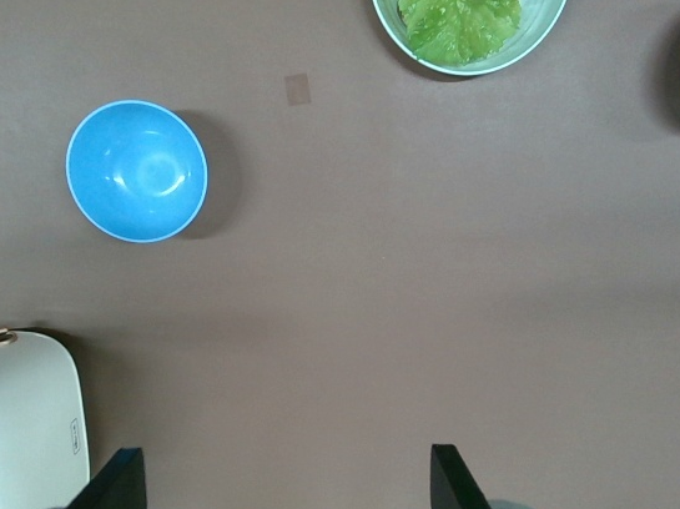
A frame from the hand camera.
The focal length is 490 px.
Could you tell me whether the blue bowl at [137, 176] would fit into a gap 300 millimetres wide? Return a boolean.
True
